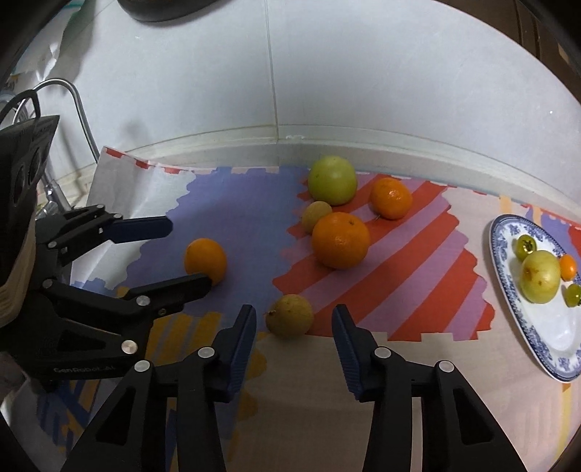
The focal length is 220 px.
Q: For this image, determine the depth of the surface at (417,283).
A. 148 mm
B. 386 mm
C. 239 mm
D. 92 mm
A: A.
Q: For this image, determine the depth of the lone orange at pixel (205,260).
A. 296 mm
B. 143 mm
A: B.
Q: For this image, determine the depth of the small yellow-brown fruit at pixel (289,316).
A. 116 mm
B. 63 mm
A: A.
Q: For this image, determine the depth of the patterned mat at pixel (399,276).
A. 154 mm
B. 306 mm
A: A.
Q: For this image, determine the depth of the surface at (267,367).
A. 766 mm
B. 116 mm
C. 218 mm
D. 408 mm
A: B.
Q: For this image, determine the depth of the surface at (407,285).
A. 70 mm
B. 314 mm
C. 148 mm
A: C.
